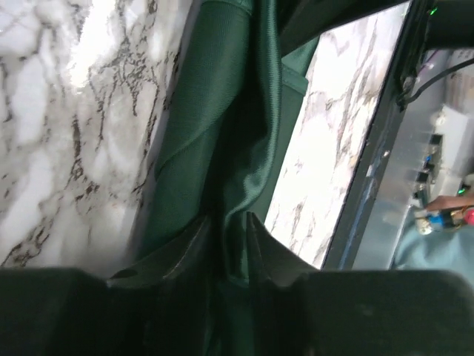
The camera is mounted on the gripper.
<question>Is the fingertip distance to the napkin seen at (215, 111) shorter than 74 mm?</question>
<answer>Yes.</answer>
